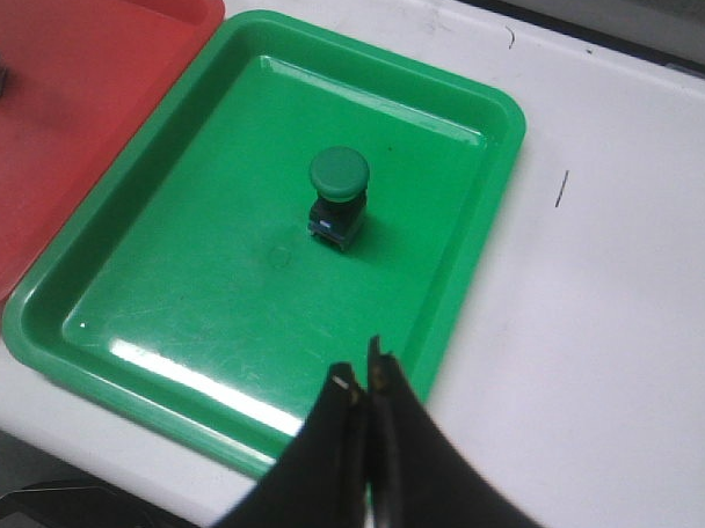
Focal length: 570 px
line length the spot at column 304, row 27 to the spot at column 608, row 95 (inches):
10
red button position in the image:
No red button in view
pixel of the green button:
column 335, row 195
